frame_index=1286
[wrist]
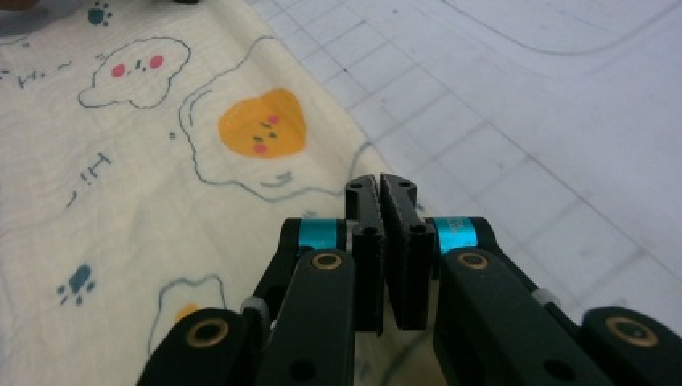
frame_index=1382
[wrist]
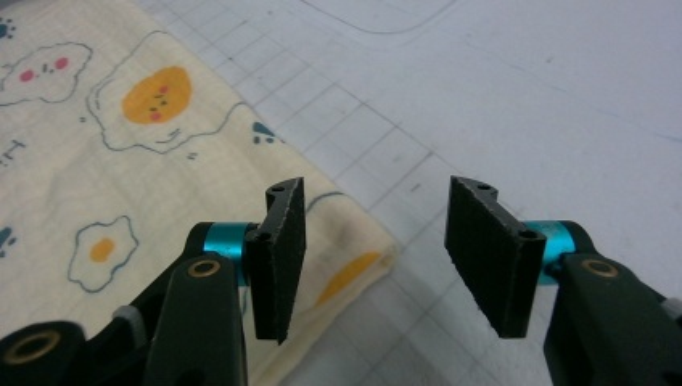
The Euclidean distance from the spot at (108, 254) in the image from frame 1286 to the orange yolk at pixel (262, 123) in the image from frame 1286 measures 7.8 cm.
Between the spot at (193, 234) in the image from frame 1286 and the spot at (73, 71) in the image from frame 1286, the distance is 14.3 cm.
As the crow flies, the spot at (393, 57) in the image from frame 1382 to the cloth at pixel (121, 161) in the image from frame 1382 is 13.7 cm.
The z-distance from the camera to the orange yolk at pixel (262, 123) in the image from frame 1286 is 14.4 cm.
